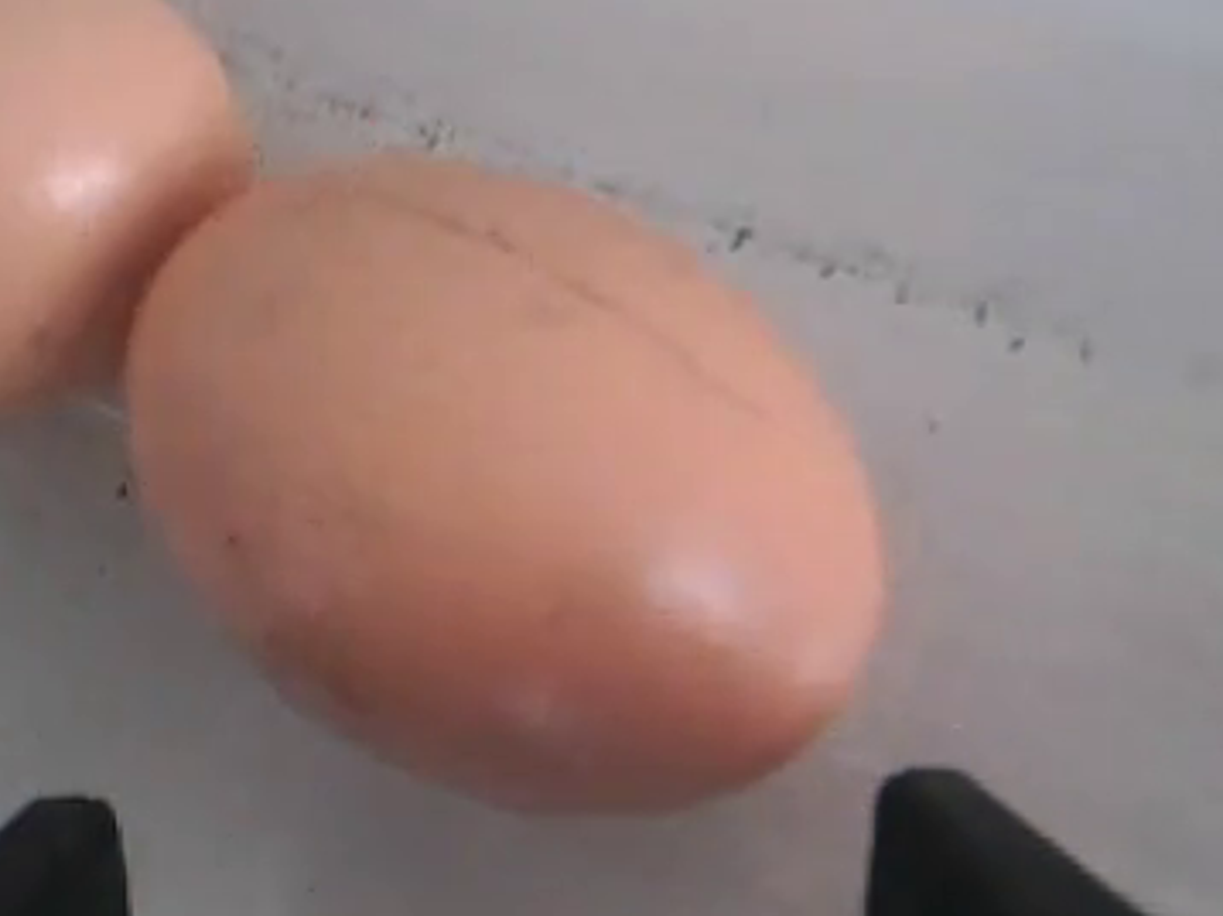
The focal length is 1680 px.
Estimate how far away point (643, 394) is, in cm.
10.3
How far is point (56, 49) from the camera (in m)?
0.124
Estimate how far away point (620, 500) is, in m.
0.102
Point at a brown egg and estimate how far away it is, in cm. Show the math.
Pixel: (514, 490)
Edge pixels: (160, 281), (849, 687)
Size in the image = √((849 − 160)² + (687 − 281)²) = 800 px
True size ≈ 5.3 cm
Distance from the camera = focal length × true size / size in the image = 1680 × 5.3 / 800 = 11.1 cm
